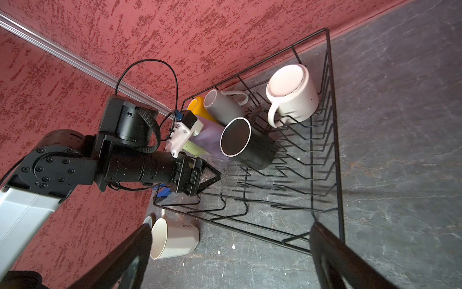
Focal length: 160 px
Would pulling the yellow cup @ (196, 107) toward the white mug @ (292, 96) mean dragging it to the left in the image? -> No.
Suppose a leash fixed at the camera lets a toy go as far as the grey mug @ (223, 108) at most. Could the toy get to the white mug @ (292, 96)? -> Yes.
If the arm carries something sideways from the white mug @ (292, 96) to the yellow cup @ (196, 107), which direction does it move across the picture, right or left? -> Left.
